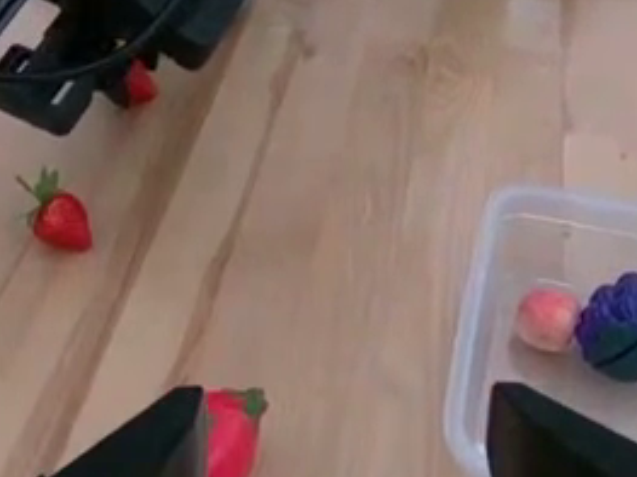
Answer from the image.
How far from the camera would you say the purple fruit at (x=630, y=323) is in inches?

14.3

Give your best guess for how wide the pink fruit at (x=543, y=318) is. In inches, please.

1.1

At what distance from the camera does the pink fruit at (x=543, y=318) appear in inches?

15.3

